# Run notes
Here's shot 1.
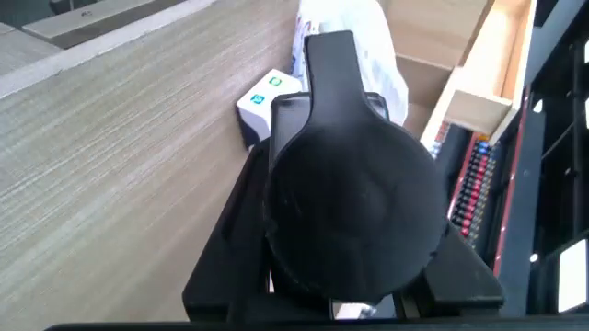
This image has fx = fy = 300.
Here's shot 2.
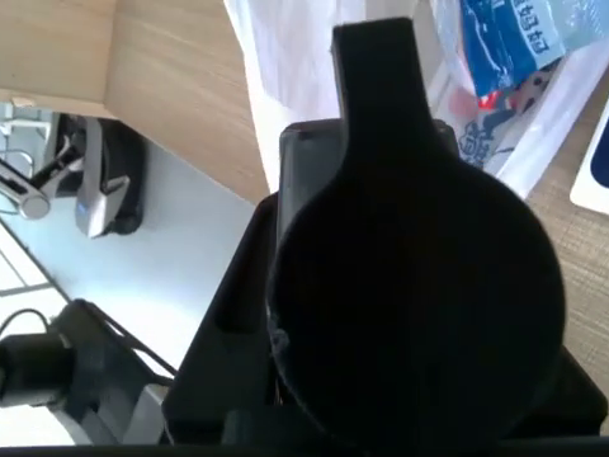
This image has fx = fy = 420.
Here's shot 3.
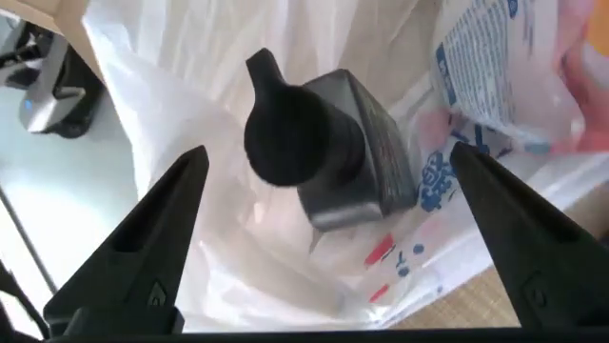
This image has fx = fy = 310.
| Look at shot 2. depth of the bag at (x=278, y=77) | 194 millimetres. |
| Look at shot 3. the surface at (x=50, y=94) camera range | 1276 millimetres. |
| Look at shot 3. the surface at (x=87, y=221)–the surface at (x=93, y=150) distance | 326 millimetres. |
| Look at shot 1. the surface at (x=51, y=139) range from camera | 233 millimetres. |
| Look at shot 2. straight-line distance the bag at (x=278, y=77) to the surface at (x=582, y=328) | 223 millimetres. |
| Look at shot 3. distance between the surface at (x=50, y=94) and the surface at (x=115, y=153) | 332 millimetres. |
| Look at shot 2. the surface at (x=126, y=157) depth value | 1630 millimetres. |
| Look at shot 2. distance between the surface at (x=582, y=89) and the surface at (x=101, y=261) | 2176 millimetres. |
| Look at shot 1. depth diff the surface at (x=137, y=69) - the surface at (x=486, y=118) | -636 millimetres. |
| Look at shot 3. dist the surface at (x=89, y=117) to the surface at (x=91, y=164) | 218 millimetres. |
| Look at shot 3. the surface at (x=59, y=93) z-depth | 1293 millimetres. |
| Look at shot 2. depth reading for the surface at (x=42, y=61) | 526 millimetres. |
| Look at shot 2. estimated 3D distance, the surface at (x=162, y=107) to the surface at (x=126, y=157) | 1269 millimetres. |
